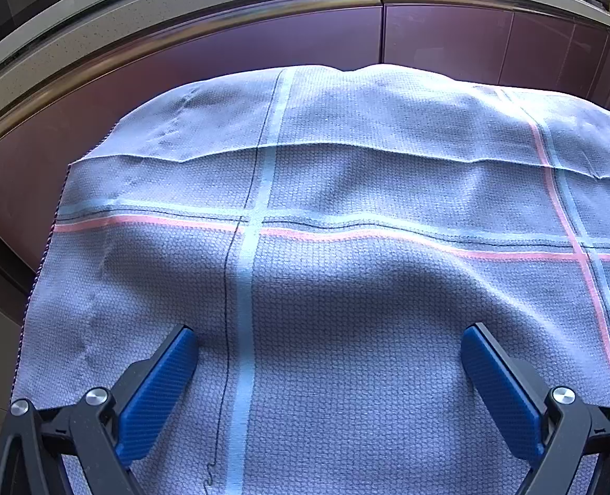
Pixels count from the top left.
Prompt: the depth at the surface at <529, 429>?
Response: approximately 0.055 meters

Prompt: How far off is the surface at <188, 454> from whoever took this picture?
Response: approximately 0.089 meters

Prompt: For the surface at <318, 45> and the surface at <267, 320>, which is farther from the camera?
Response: the surface at <318, 45>

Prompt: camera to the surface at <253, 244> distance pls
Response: approximately 0.123 meters

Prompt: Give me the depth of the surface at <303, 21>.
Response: approximately 0.353 meters

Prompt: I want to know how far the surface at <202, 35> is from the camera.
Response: approximately 0.318 meters

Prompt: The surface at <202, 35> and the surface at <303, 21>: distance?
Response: approximately 0.136 meters

